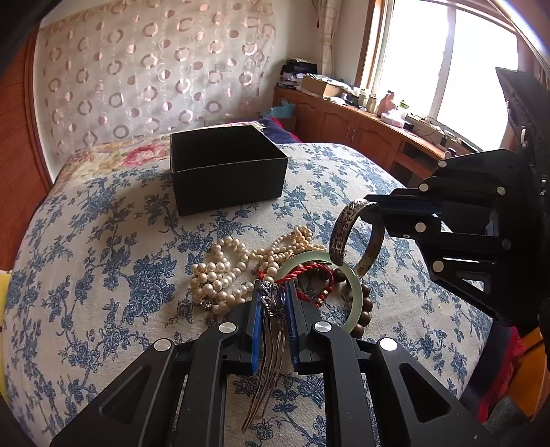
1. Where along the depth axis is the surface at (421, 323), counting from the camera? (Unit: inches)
Depth: 6.2 inches.
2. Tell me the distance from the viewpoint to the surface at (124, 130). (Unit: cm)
The depth is 140.3 centimeters.
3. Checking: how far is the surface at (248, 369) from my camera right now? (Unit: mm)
The depth is 64 millimeters.
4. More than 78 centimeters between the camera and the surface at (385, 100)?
Yes.
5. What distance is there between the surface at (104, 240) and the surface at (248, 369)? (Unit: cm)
It's about 21.5 centimeters.
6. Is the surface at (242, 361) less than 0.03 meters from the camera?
No.
